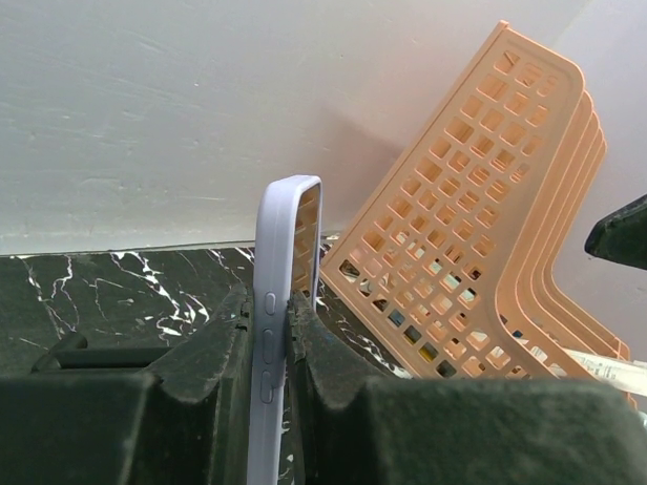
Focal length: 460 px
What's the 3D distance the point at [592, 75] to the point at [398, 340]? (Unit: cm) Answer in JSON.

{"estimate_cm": 48.2}

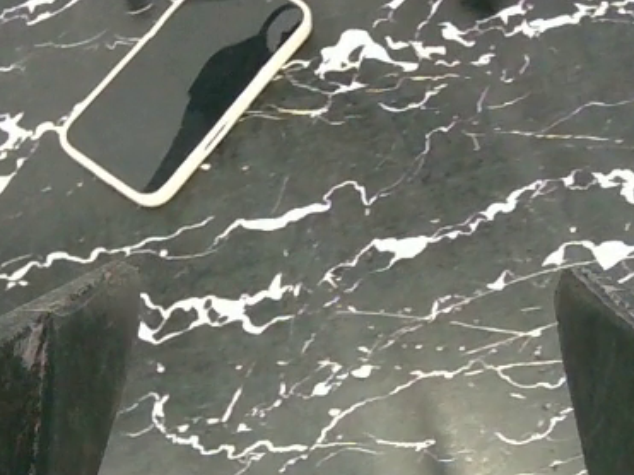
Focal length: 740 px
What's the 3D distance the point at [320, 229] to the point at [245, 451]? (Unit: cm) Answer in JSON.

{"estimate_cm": 11.8}

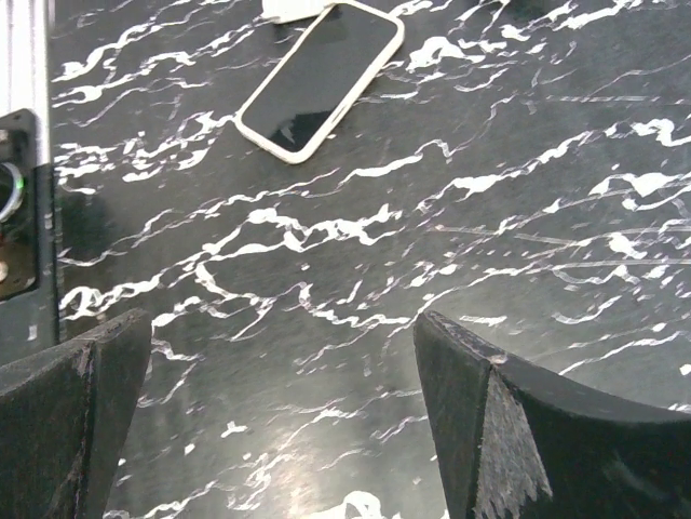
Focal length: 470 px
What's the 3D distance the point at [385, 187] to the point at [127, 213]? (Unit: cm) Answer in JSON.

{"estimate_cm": 22.0}

